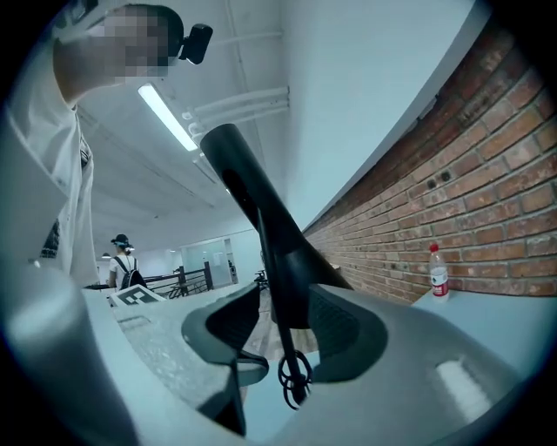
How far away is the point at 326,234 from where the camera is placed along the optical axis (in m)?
1.722

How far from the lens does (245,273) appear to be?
181.52 inches

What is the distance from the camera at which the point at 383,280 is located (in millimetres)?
736

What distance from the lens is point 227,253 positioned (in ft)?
18.538

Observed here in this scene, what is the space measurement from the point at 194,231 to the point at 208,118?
4.715 meters

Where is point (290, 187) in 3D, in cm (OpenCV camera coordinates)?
(23.7, -74.6, 294.5)

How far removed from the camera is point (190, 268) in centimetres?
496.7

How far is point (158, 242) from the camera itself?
4.360m

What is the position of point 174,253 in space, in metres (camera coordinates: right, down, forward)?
(-4.612, 1.432, 4.774)

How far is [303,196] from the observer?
1.963 meters

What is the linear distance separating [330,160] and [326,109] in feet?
1.158

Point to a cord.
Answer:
(296, 375)

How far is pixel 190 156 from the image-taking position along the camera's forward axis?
235.4 cm

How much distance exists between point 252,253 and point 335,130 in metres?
4.606

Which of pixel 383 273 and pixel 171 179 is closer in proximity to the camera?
pixel 383 273

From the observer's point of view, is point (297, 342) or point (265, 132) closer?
point (297, 342)

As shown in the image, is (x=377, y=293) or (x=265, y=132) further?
(x=265, y=132)

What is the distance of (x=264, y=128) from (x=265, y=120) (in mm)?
158
